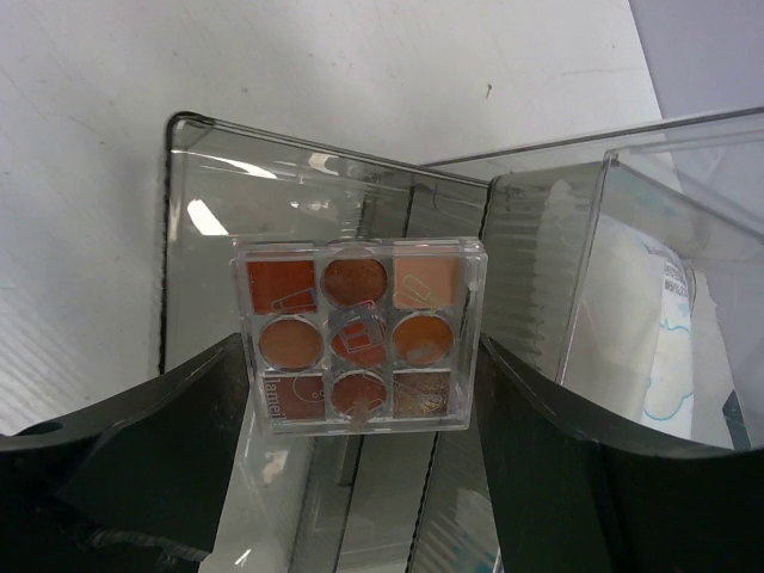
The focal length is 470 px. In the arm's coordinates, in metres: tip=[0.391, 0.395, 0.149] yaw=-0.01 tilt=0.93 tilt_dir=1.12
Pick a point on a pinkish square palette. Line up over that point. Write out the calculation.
Pinkish square palette: at (358, 334)
Spot straight below the gripper: (362, 345)
Offset right in the image ≈ -0.008 m
Offset up in the image ≈ 0.006 m
Image right, in the arm's axes = (cos(yaw), sin(yaw)) = (cos(-0.01), sin(-0.01)) = (1.000, -0.010)
Image up, in the arm's axes = (-sin(yaw), cos(yaw)) = (0.010, 1.000)
Move = offset right × image right + offset up × image up = -0.008 × (1.000, -0.010) + 0.006 × (0.010, 1.000) = (-0.008, 0.006) m
New position = tip + move = (0.391, 0.395) + (-0.008, 0.006) = (0.383, 0.401) m
Length of the move = √((-0.008)² + 0.006²) = 0.010 m
Lined up before the move (within 0.02 m)? 0.010 < 0.02, so yes
